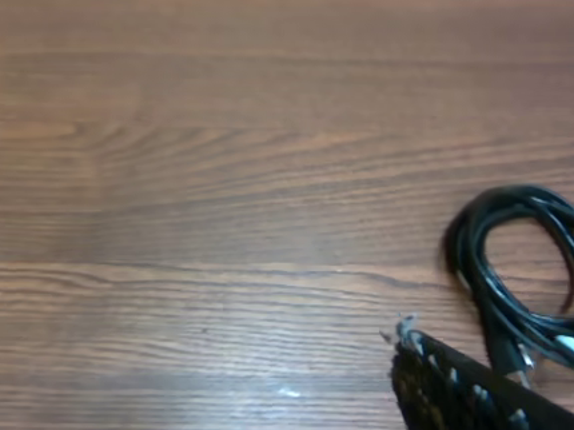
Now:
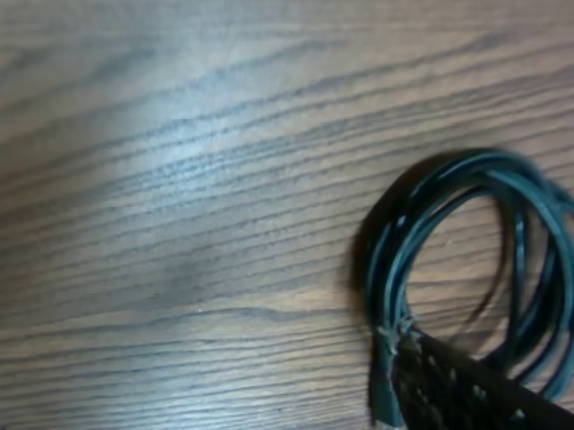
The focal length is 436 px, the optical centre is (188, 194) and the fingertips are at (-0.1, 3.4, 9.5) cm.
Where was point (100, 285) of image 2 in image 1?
[272, 245]
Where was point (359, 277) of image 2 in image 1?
[452, 265]
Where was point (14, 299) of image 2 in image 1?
[219, 246]
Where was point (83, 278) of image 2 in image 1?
[261, 239]
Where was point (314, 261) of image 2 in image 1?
[416, 249]
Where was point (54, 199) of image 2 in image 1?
[246, 194]
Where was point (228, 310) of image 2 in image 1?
[360, 273]
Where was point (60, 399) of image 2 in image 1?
[243, 317]
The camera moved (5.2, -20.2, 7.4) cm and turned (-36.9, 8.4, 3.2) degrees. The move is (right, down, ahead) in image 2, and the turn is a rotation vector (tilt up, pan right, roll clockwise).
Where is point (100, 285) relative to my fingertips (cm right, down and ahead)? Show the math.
In image 1: (272, 245)
Lens distortion: small
Without the rotation = (272, 245) rotated by (36.9, -8.4, -3.2) degrees = (207, -62)
Shift in y = -62 - 285 = -347 px
Pixels from centre = -62 - 194 = -256 px
Depth = (focal length * move down - pixels from centre * move ahead) / shift = (436 * (-20.2) - (-256) * 7.4) / (-347) = (-8807.2 - (-1894.4)) / (-347) = -6912.8 / (-347) = 19.9 cm
Right of the camera = (x - centre x) * depth / focal length = (100 - 188) * 19.9 / 436 = -4.0 cm
Down from the camera = (y - centre y) * depth / focal length = (285 - 194) * 19.9 / 436 = 4.2 cm
Offset = (right, down, depth) - fingertips = (-4.0, 4.2, 19.9) - (-0.1, 3.4, 9.5) = (-3.9, 0.8, 10.4) cm
Would the fingertips close on that exact spot? no
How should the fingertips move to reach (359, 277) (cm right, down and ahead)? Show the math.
In image 1: (452, 265)
Lens distortion: small
Without the rotation = (452, 265) rotated by (36.9, -8.4, -3.2) degrees = (391, -44)
Shift in y = -44 - 277 = -321 px
Pixels from centre = -44 - 194 = -238 px
Depth = (focal length * move down - pixels from centre * move ahead) / shift = (436 * (-20.2) - (-238) * 7.4) / (-321) = (-8807.2 - (-1761.2)) / (-321) = -7046 / (-321) = 22.0 cm
Right of the camera = (x - centre x) * depth / focal length = (359 - 188) * 22.0 / 436 = 8.6 cm
Down from the camera = (y - centre y) * depth / focal length = (277 - 194) * 22.0 / 436 = 4.2 cm
Offset = (right, down, depth) - fingertips = (8.6, 4.2, 22.0) - (-0.1, 3.4, 9.5) = (8.7, 0.8, 12.5) cm
Would the fingertips close on that exact spot? no
